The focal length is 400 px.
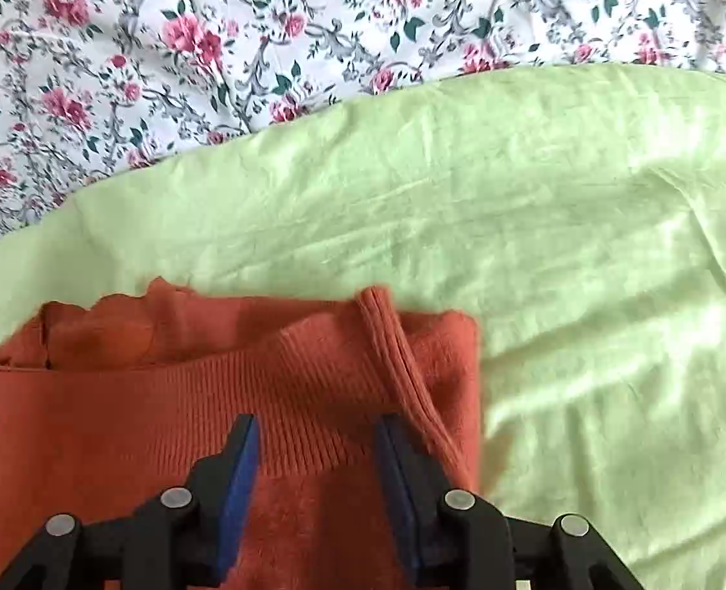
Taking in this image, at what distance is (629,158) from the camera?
0.175 m

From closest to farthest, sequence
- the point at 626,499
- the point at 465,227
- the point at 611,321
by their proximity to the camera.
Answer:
the point at 626,499 → the point at 611,321 → the point at 465,227

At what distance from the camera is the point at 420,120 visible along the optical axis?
0.716 ft

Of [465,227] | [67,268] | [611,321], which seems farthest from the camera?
[67,268]

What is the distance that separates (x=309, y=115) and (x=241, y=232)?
0.305ft

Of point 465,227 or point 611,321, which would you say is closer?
point 611,321

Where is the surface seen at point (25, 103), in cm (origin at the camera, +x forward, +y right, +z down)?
(23.2, -30.2, -18.9)

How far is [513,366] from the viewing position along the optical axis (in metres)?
0.143

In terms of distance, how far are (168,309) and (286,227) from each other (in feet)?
0.270

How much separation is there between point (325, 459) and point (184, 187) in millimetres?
224

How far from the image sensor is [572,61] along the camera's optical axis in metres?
0.204

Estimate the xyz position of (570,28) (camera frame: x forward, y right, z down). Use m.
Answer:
(0.191, 0.144, -0.178)

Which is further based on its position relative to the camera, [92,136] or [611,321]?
[92,136]

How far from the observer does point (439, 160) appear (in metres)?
0.210

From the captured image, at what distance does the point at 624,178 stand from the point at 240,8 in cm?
26.1

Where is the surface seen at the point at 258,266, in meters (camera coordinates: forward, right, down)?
(0.216, -0.058, -0.016)

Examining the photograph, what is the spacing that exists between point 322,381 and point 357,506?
0.159 feet

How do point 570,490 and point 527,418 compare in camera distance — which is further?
point 527,418

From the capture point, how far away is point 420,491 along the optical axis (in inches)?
3.27

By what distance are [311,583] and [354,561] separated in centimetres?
1.8

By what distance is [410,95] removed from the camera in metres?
0.225

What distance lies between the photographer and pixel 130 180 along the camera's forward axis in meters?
0.286

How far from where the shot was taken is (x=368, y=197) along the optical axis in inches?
8.47
